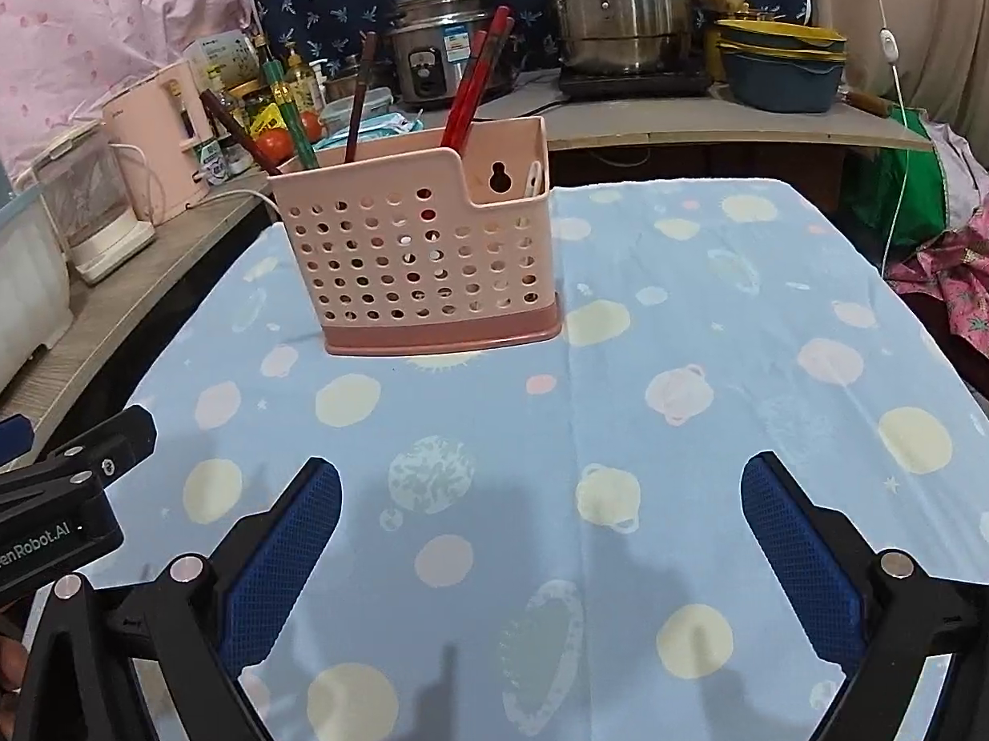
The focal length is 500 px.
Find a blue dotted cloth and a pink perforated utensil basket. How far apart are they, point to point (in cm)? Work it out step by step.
Blue dotted cloth: pixel (541, 618), depth ≈ 19.6 cm
Pink perforated utensil basket: pixel (421, 250), depth ≈ 31.1 cm
Gap across the image ≈ 19.6 cm
Depth gap = 31.1 − 19.6 = 11.5 cm
Total distance = √(gap across the image² + depth gap²) = √(19.6² + 11.5²) = 22.7 cm
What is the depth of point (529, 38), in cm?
110.5
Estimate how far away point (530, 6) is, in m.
1.039
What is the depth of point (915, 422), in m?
0.242
